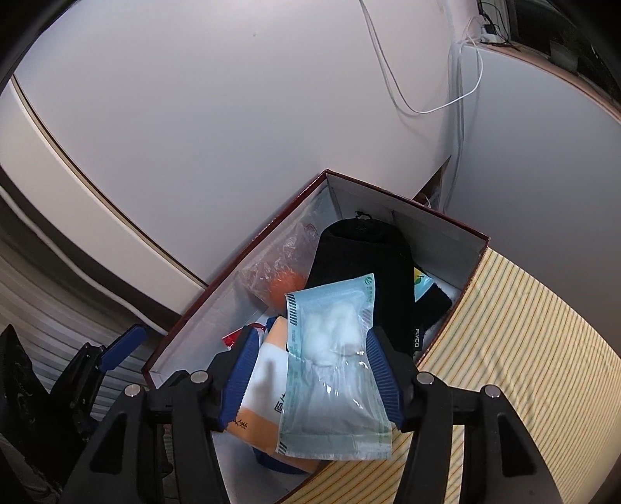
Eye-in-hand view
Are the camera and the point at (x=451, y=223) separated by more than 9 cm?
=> yes
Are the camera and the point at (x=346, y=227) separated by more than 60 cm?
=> no
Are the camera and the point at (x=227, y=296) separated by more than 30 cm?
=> no
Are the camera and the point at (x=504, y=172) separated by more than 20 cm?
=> yes
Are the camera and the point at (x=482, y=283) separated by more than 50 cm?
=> no
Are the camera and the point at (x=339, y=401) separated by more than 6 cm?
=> yes
